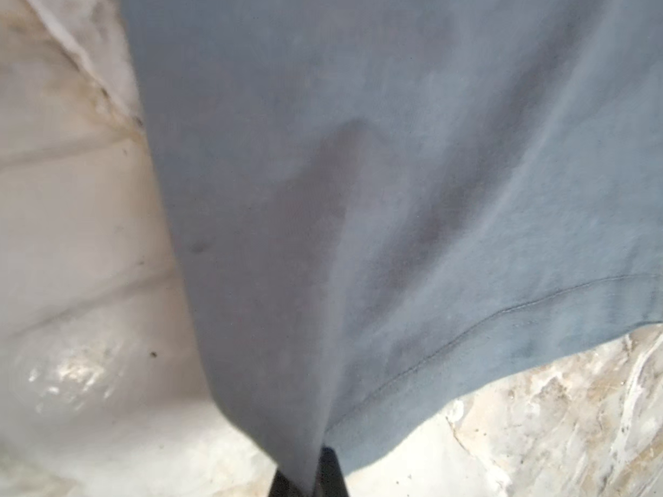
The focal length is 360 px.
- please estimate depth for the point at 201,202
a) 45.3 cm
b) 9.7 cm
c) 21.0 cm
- b)
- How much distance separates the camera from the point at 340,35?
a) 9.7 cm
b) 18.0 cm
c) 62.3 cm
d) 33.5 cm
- a)
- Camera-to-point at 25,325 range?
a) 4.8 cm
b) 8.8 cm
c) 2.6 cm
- b)
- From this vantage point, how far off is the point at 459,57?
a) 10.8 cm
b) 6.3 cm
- a)
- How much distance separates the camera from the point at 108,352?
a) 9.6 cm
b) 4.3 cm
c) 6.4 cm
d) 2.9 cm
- a)
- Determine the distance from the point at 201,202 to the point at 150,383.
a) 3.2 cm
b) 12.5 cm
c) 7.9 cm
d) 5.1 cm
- d)
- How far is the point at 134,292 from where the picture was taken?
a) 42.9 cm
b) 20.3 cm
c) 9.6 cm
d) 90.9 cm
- c)
